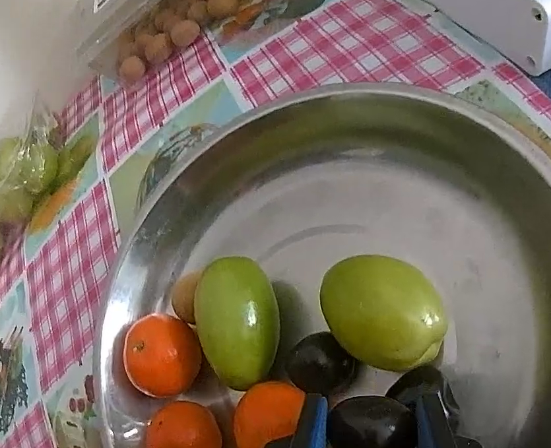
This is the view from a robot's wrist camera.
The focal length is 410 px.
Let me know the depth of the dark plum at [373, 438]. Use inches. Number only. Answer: 3.9
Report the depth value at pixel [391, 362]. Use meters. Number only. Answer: 0.127
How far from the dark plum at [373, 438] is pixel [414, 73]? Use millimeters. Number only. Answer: 188
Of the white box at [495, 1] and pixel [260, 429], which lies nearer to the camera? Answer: pixel [260, 429]
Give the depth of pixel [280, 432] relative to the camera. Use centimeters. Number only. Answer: 12.7
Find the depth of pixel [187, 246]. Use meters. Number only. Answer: 0.216
